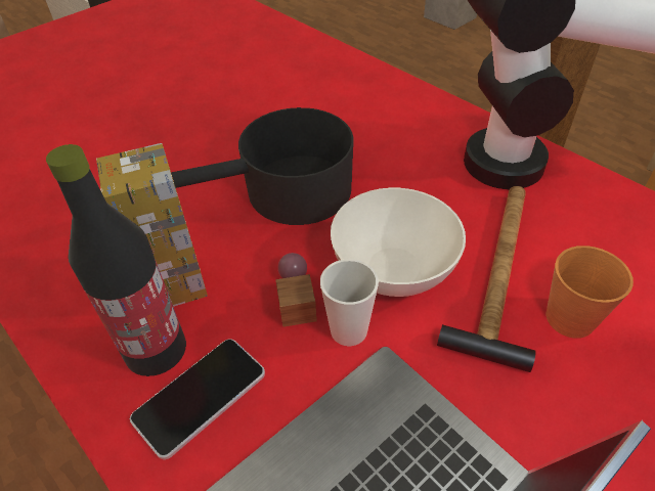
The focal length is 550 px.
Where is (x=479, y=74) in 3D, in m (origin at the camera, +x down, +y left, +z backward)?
(-0.258, -0.229, -0.830)

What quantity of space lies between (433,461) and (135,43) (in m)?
1.085

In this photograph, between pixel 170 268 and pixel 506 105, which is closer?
pixel 170 268

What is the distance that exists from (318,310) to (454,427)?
8.79 inches

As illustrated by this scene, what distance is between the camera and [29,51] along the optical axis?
47.86 inches

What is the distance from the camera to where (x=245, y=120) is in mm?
1016

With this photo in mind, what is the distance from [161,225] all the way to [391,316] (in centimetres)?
30.6

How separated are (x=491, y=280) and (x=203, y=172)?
1.351ft

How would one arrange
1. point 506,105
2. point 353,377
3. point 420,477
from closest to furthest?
1. point 420,477
2. point 353,377
3. point 506,105

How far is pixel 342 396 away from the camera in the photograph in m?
0.622

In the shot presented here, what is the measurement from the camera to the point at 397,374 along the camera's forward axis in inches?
25.15

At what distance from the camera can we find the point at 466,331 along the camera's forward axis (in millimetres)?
662

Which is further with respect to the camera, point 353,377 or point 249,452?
point 353,377

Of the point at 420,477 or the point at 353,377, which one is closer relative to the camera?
the point at 420,477

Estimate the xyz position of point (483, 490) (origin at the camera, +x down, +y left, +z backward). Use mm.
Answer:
(243, -155, -548)

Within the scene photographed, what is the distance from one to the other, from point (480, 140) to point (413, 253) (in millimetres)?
254

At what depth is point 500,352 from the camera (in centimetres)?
64.1

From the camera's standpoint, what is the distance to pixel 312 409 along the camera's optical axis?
24.10 inches

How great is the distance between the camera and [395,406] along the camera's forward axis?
612 mm

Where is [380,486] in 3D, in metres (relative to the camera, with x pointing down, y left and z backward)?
(0.242, -0.053, -0.553)

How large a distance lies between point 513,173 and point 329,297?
0.403 meters

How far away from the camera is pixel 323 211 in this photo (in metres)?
0.818

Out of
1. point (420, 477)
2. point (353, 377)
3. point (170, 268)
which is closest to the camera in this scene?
point (420, 477)
